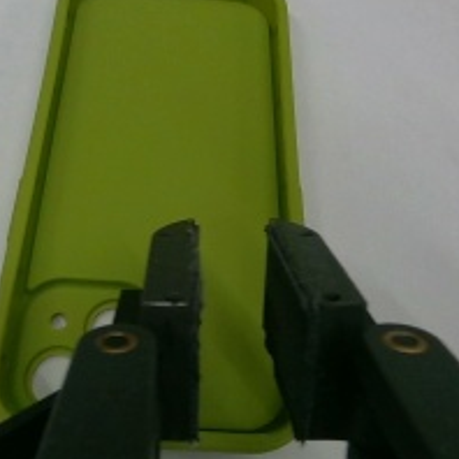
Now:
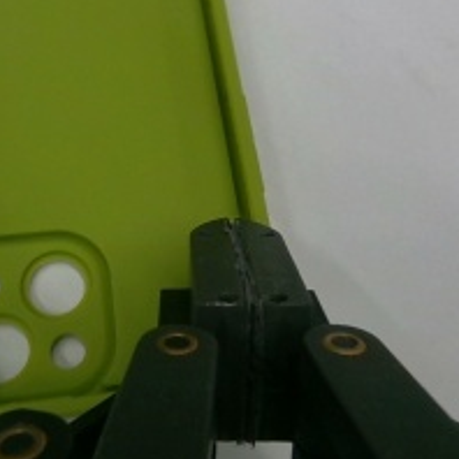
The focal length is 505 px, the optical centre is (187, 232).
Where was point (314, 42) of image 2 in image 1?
[371, 141]
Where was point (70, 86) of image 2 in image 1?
[162, 179]
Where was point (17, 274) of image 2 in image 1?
moved
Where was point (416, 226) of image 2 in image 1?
out of view
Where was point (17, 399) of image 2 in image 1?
out of view
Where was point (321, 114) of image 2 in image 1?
[381, 206]
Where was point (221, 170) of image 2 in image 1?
hidden
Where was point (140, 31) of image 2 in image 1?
[220, 130]
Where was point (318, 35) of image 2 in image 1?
[375, 135]
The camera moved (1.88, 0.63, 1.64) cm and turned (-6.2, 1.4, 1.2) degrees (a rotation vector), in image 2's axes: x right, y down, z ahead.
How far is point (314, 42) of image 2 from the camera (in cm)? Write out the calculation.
Same point in image 1: (371, 141)
Lens distortion: small
With the camera's turn undone = (371, 141) rotated by (6.2, -1.4, -1.2) degrees = (359, 80)
Parallax in x = 359 − 314 = 45 px
Pixels from centre = 359 − 187 = 172 px
Depth = (focal length × move right − pixels from centre × move ahead) ÷ parallax = (505 × 1.88 − 172 × 1.64) ÷ 45 = (949.4 − 282.08) ÷ 45 = 667.32 ÷ 45 = 14.8 cm
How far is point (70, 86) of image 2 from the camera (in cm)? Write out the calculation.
Same point in image 1: (162, 179)
Lens distortion: small
With the camera's turn undone = (162, 179) rotated by (6.2, -1.4, -1.2) degrees = (147, 123)
Parallax in x = 147 − 70 = 77 px
Pixels from centre = 147 − 187 = -40 px
Depth = (focal length × move right − pixels from centre × move ahead) ÷ parallax = (505 × 1.88 − (-40) × 1.64) ÷ 77 = (949.4 − (-65.6)) ÷ 77 = 1015 ÷ 77 = 13.2 cm
